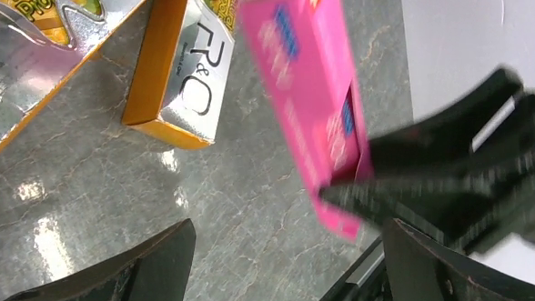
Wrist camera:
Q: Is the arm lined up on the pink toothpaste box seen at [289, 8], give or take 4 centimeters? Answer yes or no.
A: No
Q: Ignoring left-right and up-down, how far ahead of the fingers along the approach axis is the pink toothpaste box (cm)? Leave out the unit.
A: 4.7
